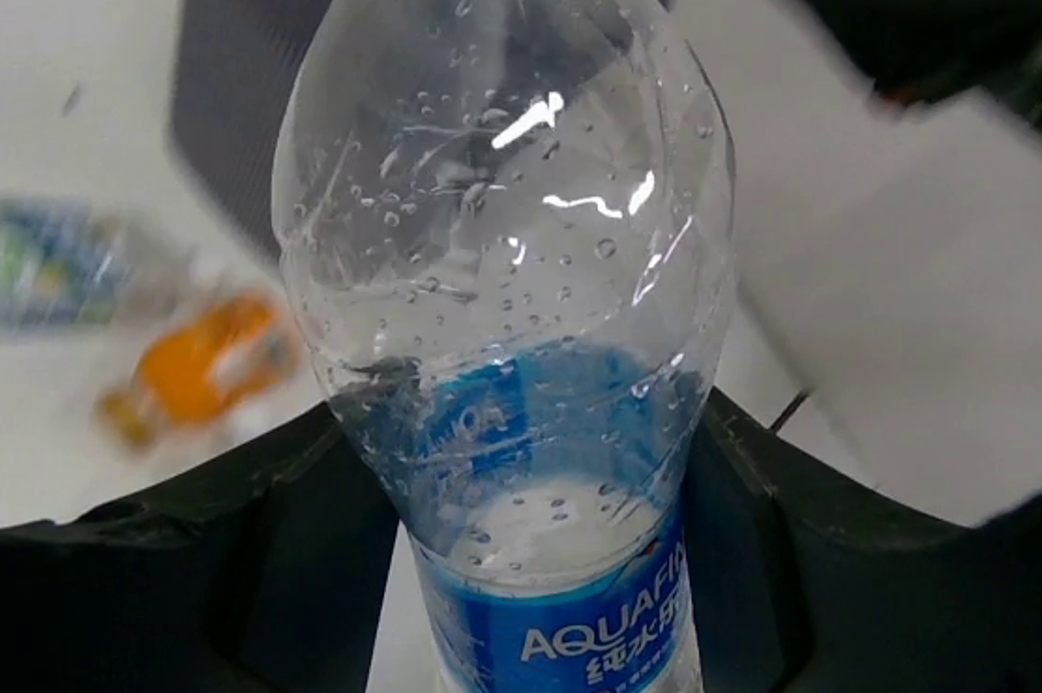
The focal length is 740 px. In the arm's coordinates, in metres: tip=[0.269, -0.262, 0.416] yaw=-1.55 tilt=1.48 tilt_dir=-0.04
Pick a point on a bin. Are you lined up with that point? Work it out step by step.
Bin: at (242, 51)
Going straight down, the gripper lands at: (187, 634)
Error right in the picture: about -0.077 m (as if seen from straight overhead; perspective puts the point's pixel right of the landing spot)
Error up in the picture: about 0.274 m
Picture right, in the arm's axes = (cos(yaw), sin(yaw)) = (cos(-1.55), sin(-1.55)) = (0.021, -1.000)
Picture up, in the arm's axes = (-sin(yaw), cos(yaw)) = (1.000, 0.021)
Move = error right * picture right + error up * picture up = -0.077 * (0.021, -1.000) + 0.274 * (1.000, 0.021) = (0.272, 0.083) m
Target = tip + move = (0.269, -0.262) + (0.272, 0.083) = (0.541, -0.179) m
Distance to move = sqrt(0.272^2 + 0.083^2) = 0.284 m
Lined up (within 0.02 m)? 0.284 >= 0.02, so no
